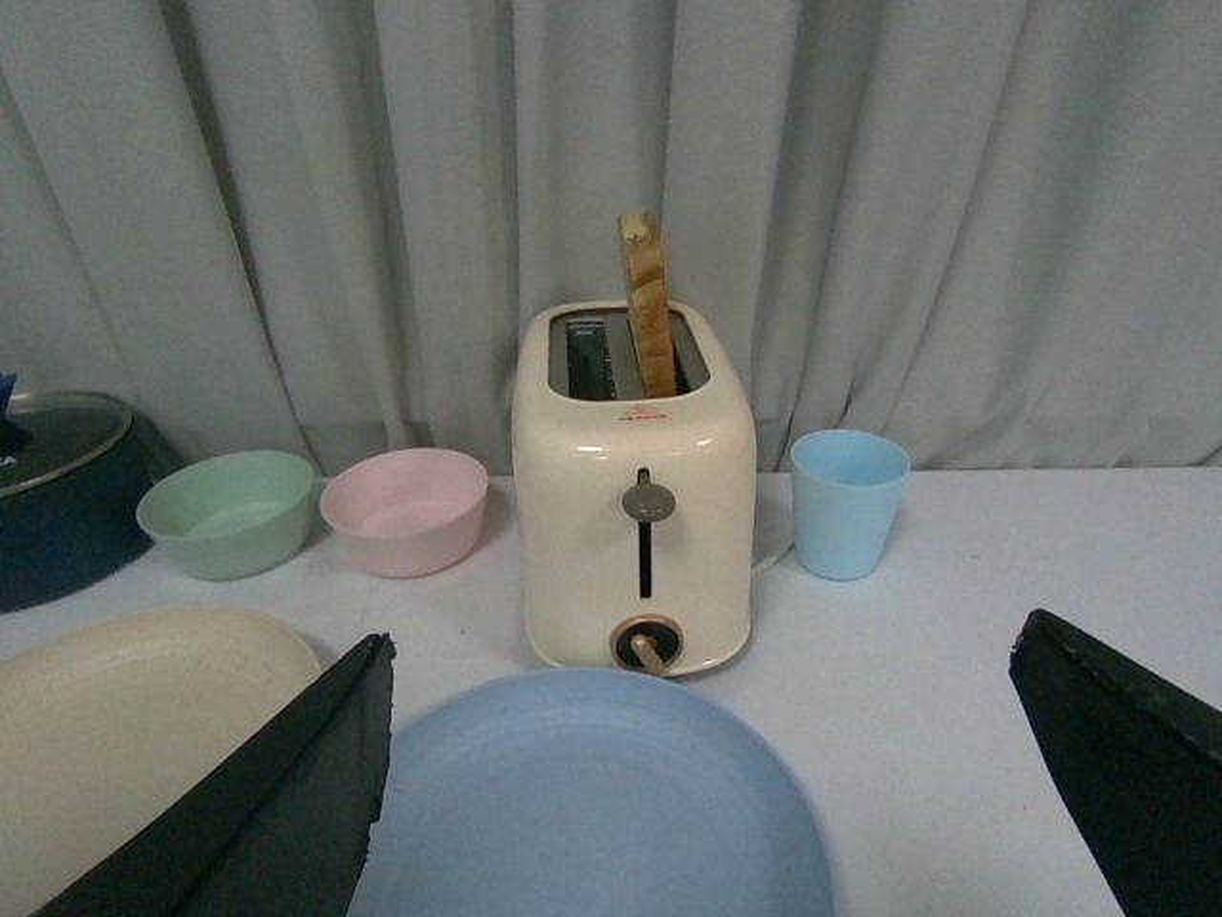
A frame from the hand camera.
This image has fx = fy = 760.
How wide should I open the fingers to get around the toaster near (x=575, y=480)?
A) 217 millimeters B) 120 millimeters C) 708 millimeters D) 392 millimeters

B

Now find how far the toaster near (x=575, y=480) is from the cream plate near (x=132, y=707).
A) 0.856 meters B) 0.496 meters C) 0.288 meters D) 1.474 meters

C

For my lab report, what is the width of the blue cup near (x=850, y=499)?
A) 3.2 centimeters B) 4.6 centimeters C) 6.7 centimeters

C

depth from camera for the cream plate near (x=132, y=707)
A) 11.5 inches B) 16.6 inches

B

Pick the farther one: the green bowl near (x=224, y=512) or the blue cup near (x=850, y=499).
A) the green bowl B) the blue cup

A

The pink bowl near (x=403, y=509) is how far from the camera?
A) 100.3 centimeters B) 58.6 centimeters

B

